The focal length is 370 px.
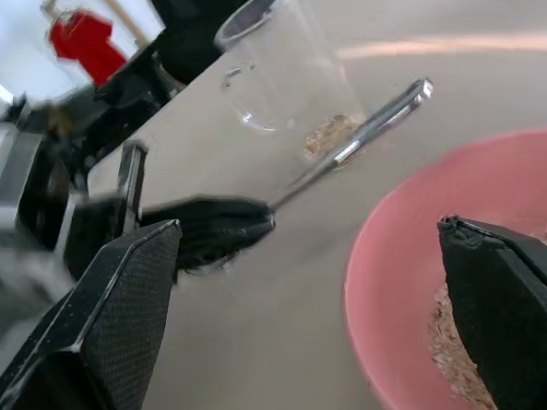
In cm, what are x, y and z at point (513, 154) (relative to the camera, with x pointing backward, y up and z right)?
(-16.9, 2.4, 11.2)

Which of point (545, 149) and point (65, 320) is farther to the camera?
point (545, 149)

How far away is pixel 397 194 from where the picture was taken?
0.176 meters

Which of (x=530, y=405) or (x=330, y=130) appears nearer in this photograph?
(x=530, y=405)

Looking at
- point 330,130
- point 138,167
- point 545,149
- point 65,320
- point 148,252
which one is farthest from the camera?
point 330,130

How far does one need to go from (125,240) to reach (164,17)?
4.017 ft

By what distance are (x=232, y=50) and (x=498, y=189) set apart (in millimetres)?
181

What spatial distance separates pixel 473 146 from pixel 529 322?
129 millimetres

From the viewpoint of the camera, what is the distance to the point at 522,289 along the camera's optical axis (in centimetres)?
6.4

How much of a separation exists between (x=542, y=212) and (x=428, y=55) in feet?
0.669

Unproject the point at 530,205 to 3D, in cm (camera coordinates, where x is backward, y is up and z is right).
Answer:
(-17.2, 0.0, 12.3)

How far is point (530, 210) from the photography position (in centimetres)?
17.2

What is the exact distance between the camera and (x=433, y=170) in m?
0.176

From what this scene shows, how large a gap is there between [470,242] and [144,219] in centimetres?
15.9

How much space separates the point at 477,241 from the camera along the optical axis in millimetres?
81

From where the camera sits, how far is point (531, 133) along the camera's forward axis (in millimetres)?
159

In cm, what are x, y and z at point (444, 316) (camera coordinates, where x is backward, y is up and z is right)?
(-17.3, -5.3, 8.1)

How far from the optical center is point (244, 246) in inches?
8.28

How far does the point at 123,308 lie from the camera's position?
6.6cm

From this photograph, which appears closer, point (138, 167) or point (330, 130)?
point (138, 167)

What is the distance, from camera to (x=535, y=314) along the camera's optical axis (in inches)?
2.39

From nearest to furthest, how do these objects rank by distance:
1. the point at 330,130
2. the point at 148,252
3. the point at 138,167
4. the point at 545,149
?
the point at 148,252 → the point at 545,149 → the point at 138,167 → the point at 330,130

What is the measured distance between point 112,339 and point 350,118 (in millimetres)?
277
